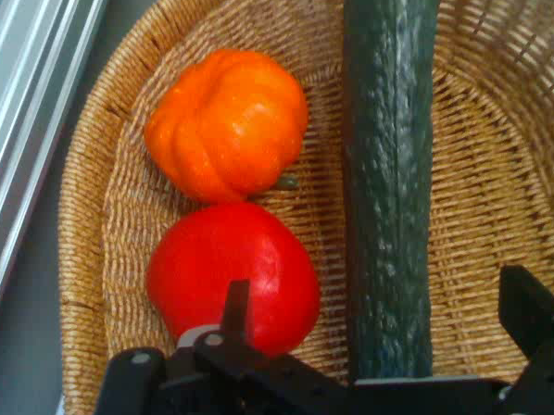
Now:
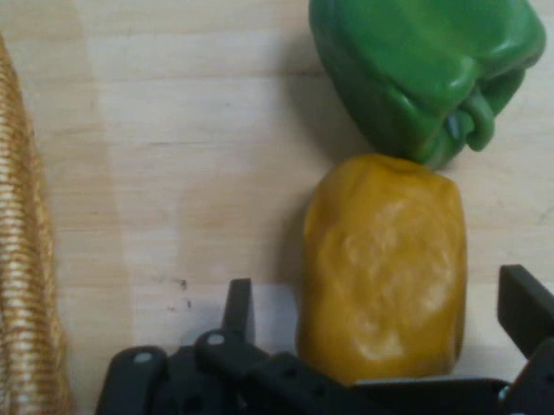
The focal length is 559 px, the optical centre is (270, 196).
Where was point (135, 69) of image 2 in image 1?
out of view
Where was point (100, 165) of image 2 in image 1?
out of view
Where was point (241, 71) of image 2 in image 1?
out of view
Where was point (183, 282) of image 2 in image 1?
out of view
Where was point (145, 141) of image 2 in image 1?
out of view
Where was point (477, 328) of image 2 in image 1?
out of view
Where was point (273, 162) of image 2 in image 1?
out of view
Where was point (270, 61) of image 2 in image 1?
out of view
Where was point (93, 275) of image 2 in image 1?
out of view
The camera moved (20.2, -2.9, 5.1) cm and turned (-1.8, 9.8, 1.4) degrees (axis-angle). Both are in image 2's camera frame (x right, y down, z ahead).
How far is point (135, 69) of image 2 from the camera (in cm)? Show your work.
Match in image 1: out of view, so can't triangulate
Depth by eye ≈ 26.3 cm
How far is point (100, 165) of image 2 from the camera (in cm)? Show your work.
Match in image 1: out of view, so can't triangulate
Depth by eye ≈ 25.0 cm
